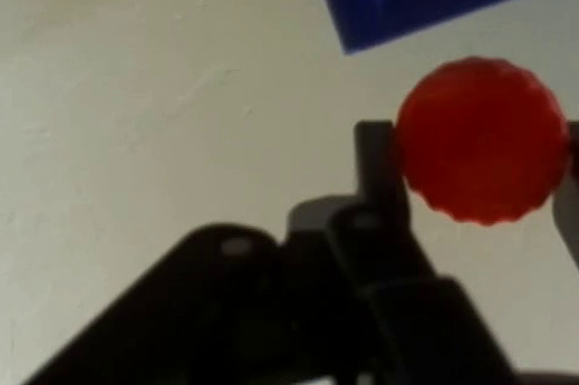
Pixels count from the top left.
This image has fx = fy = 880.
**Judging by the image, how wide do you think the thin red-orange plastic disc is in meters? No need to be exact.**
About 0.03 m.

